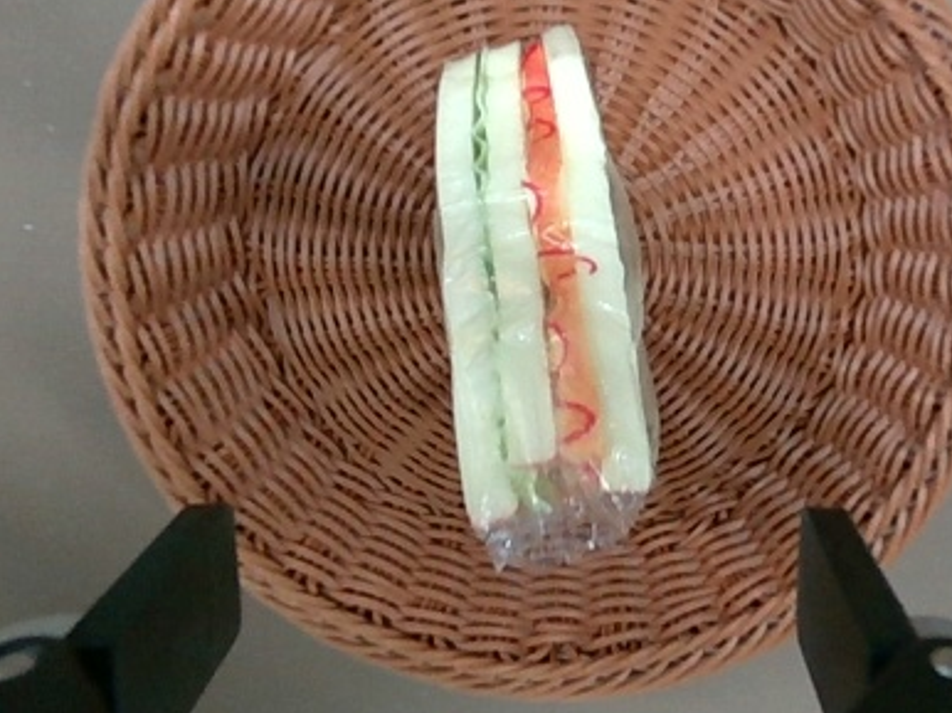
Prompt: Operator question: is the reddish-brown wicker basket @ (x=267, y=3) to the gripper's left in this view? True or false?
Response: True.

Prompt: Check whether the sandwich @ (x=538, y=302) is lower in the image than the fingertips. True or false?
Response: False.

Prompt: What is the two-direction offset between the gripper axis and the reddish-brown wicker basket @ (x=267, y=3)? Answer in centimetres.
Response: left by 9.2 and up by 9.5

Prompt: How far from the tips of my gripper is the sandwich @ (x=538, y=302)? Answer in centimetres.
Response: 8.9

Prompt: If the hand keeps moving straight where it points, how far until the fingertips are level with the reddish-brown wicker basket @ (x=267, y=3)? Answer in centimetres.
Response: 15.9

